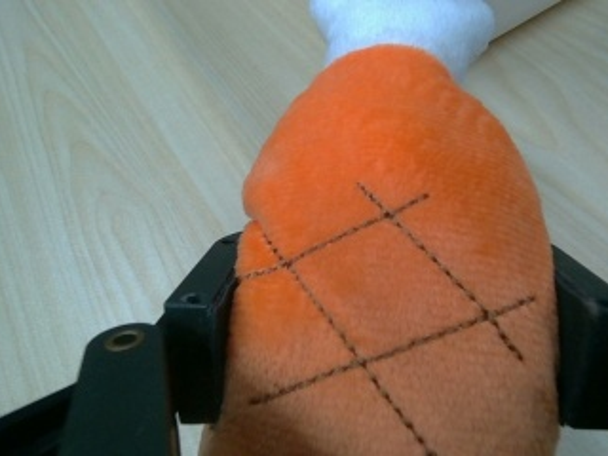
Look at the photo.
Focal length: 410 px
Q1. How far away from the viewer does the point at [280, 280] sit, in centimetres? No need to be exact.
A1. 7 centimetres.

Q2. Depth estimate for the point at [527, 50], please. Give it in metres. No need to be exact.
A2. 0.19 metres.

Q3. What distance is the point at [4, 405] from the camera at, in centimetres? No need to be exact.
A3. 16 centimetres.

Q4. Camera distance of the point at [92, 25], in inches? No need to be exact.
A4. 10 inches.

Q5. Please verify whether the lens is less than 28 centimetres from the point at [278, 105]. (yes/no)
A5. Yes.

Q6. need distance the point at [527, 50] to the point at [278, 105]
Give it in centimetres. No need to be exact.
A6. 12 centimetres.

